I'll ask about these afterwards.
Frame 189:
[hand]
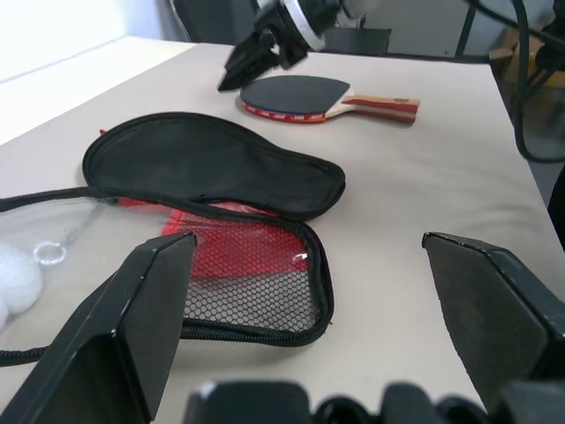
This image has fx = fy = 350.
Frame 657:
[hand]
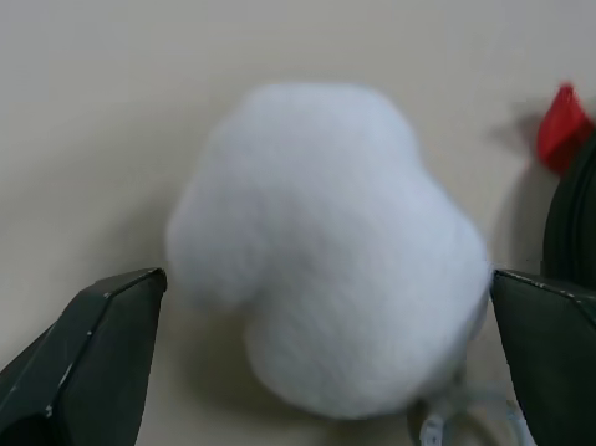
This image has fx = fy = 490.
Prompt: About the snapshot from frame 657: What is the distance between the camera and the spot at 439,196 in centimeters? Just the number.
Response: 9.2

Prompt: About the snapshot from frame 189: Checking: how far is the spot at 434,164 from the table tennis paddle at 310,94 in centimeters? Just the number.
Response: 21.8

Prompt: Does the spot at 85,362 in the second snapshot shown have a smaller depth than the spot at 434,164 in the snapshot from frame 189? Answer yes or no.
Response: Yes

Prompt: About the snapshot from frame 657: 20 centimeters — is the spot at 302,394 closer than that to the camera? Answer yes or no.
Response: Yes

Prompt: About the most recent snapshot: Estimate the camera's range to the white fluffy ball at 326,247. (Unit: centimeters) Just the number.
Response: 7.8

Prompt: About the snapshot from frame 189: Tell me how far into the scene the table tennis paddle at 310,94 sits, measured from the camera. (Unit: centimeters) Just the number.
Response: 50.3

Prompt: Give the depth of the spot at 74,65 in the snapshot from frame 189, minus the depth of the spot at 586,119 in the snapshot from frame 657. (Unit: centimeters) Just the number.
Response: 54.1

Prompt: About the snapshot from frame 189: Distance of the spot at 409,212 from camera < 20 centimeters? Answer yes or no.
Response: No

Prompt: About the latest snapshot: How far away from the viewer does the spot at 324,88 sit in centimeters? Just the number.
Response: 9.4

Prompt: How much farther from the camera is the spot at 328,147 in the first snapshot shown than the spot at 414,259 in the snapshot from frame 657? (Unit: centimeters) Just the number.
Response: 32.5

